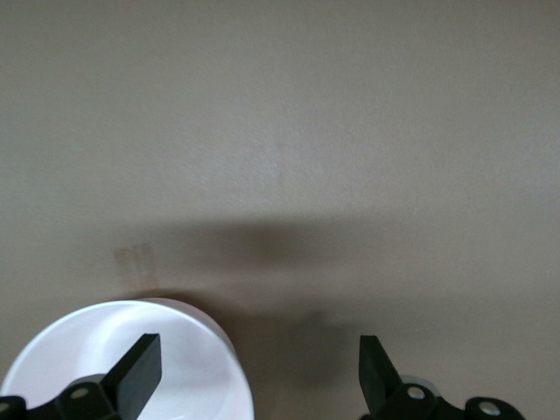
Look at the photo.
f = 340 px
Input: What's the offset between my fingertips and the white bowl near (203, 385), per axis of my own frame (m)? Positive means right and down and forward.
Output: (-0.037, 0.043, 0.033)
